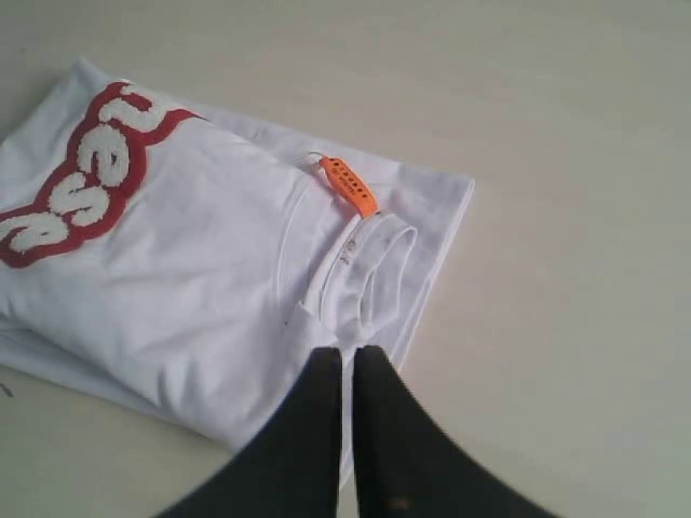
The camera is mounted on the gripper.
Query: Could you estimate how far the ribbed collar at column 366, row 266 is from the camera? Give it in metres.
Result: 0.338 m
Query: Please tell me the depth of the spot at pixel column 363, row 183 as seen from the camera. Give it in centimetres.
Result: 35.8 cm
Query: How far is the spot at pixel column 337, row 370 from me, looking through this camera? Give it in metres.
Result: 0.104 m
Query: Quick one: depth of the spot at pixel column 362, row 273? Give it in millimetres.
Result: 335 mm
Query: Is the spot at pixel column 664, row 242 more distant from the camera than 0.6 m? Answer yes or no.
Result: no
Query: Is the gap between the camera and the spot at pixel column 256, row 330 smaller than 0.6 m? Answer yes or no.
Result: yes
